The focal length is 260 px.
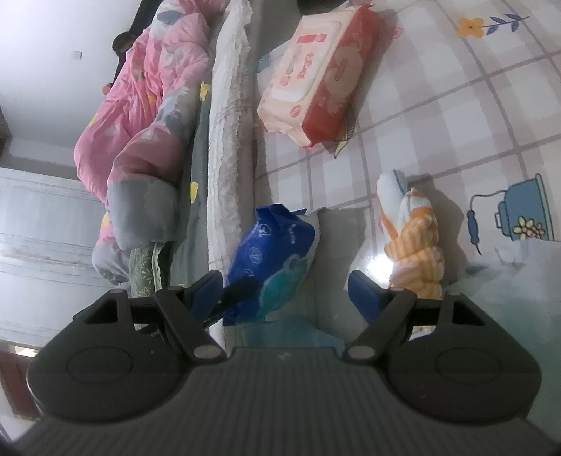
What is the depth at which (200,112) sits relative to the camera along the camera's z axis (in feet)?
1.830

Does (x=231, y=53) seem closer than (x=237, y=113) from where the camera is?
No

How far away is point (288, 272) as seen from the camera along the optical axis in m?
0.188

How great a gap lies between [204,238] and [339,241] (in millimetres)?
252

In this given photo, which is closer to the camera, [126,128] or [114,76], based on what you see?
[126,128]

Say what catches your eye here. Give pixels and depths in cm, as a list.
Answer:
- white rolled blanket (228,140): 37.0 cm
- orange-striped rolled towel (414,239): 16.7 cm

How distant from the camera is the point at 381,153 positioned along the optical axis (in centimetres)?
23.8

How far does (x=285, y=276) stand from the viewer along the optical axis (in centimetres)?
18.8

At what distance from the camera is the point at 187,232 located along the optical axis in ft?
1.651

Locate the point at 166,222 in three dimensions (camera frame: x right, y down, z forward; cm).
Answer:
(-27.0, 1.4, 55.2)

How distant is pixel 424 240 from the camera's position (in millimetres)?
162

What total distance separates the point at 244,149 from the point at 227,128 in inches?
1.76

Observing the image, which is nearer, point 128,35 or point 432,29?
point 432,29

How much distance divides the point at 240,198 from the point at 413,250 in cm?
23.9

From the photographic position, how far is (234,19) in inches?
20.98

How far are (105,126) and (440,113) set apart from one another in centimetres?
102.8

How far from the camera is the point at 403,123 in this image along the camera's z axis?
0.221m

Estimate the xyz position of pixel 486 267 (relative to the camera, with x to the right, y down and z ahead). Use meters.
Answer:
(0.149, 0.038, 0.150)
